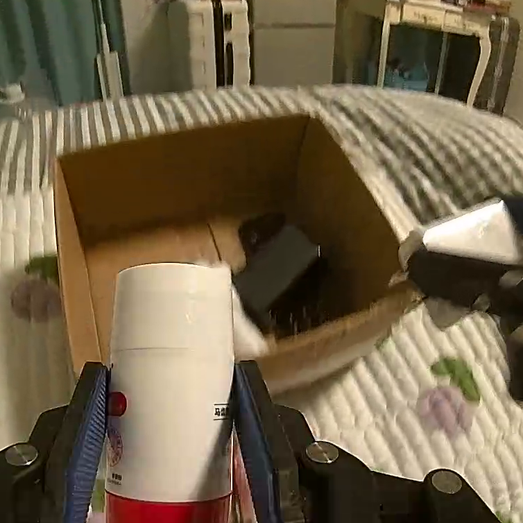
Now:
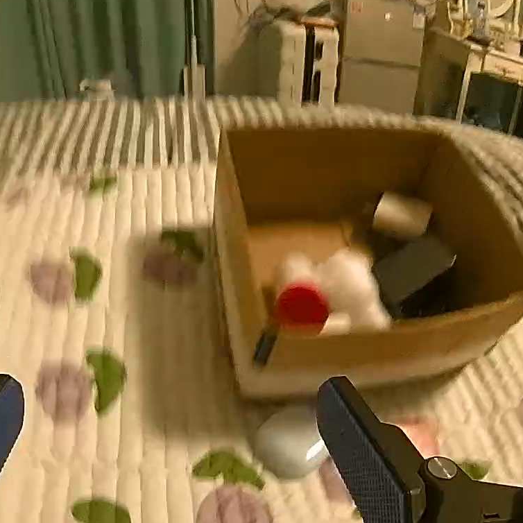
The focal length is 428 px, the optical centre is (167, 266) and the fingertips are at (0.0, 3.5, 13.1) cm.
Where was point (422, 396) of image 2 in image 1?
[303, 403]
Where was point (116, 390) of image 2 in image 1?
out of view
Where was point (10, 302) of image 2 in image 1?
out of view
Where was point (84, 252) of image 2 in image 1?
out of view
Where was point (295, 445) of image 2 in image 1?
[150, 466]
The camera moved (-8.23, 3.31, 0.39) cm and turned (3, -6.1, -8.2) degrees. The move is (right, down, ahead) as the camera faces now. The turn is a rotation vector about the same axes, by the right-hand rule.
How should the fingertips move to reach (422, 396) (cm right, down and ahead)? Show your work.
Same point in image 1: (303, 403)
Lens distortion: too large to triangulate
Estimated depth ≈ 28.3 cm
Right of the camera ≈ 20.1 cm
Down from the camera ≈ 10.3 cm
From the fingertips = (right, down, depth) − fingertips = (20.1, 10.3, 28.3) − (0.0, 3.5, 13.1) = (20.1, 6.8, 15.2) cm
Is that point where the fingertips would close? no
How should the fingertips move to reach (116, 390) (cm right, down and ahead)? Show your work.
Same point in image 1: out of view, so can't triangulate
Estimated depth ≈ 28.0 cm
Right of the camera ≈ -3.4 cm
Down from the camera ≈ 8.4 cm
From the fingertips = (right, down, depth) − fingertips = (-3.4, 8.4, 28.0) − (0.0, 3.5, 13.1) = (-3.4, 4.9, 14.9) cm
Is that point where the fingertips would close? no
